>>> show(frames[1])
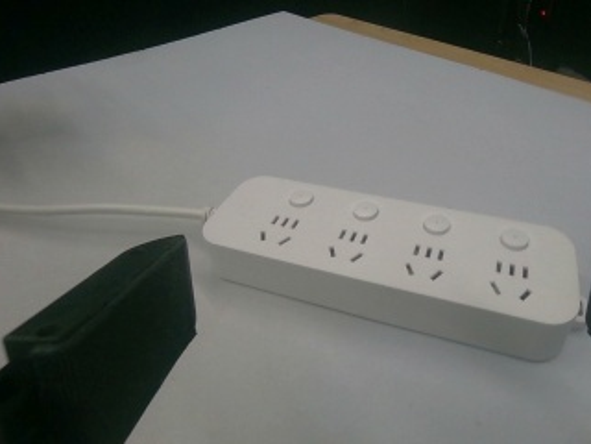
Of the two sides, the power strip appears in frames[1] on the right.
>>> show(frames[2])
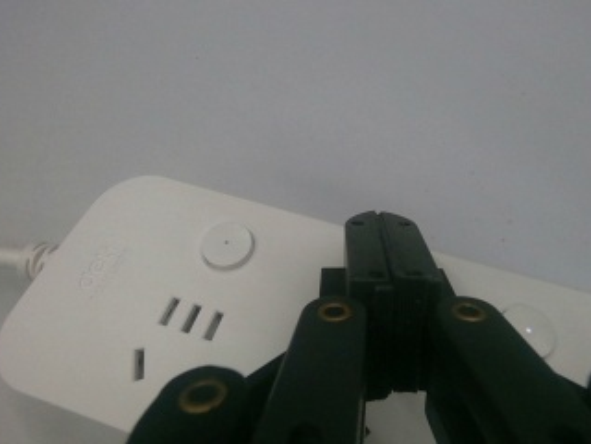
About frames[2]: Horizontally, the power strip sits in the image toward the left.
